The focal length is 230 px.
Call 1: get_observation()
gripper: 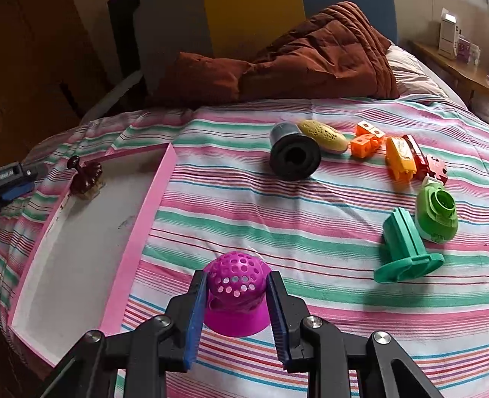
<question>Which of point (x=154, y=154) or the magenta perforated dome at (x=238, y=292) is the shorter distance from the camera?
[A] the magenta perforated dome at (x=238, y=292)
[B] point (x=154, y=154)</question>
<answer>A</answer>
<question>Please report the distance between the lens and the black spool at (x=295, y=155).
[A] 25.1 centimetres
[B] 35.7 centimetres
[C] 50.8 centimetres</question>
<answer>A</answer>
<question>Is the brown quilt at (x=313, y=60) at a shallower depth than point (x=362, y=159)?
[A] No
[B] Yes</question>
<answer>A</answer>
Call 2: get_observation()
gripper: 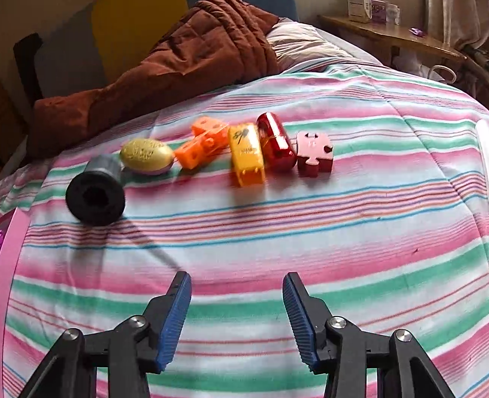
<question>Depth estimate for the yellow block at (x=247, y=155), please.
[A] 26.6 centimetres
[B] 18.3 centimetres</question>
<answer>B</answer>
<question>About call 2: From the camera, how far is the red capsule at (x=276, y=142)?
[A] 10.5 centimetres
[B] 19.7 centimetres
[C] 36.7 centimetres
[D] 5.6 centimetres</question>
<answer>B</answer>
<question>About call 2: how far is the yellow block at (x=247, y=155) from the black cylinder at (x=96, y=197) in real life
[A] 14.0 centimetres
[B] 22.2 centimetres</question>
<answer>A</answer>
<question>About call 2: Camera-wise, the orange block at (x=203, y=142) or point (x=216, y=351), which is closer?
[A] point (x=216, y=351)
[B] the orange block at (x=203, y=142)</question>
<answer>A</answer>
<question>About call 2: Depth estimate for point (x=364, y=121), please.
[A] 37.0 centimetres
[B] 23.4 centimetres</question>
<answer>B</answer>
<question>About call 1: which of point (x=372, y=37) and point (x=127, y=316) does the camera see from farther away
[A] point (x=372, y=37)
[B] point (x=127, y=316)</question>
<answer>A</answer>
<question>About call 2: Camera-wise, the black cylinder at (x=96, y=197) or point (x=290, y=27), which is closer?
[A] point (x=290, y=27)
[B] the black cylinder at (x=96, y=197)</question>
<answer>B</answer>
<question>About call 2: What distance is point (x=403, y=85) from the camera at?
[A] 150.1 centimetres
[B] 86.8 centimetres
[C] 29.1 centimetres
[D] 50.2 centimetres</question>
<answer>C</answer>
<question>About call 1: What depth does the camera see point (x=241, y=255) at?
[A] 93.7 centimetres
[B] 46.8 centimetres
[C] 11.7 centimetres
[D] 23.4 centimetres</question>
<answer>C</answer>
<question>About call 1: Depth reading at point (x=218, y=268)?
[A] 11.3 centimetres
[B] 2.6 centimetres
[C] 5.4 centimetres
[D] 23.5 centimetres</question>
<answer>A</answer>
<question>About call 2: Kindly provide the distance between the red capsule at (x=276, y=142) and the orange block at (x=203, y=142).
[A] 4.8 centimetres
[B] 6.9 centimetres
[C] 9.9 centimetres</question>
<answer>B</answer>
